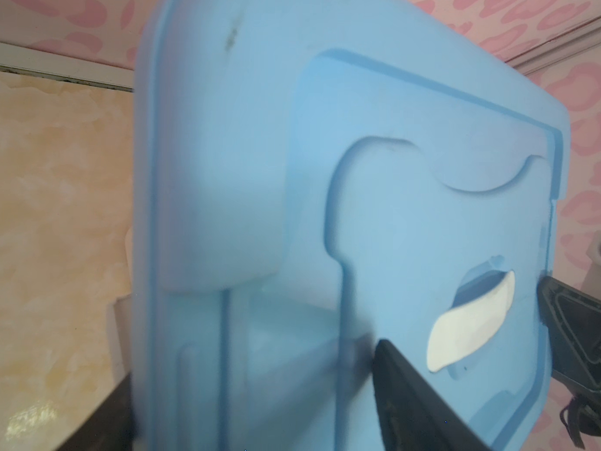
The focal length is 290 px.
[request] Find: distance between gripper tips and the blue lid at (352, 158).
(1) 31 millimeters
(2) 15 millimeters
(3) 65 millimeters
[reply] 3
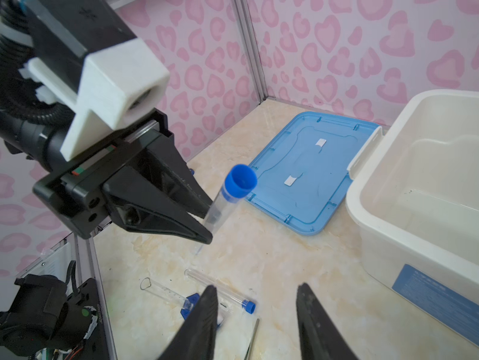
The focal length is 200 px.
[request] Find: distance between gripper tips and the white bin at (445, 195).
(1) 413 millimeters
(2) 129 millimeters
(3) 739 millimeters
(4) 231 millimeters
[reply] 1
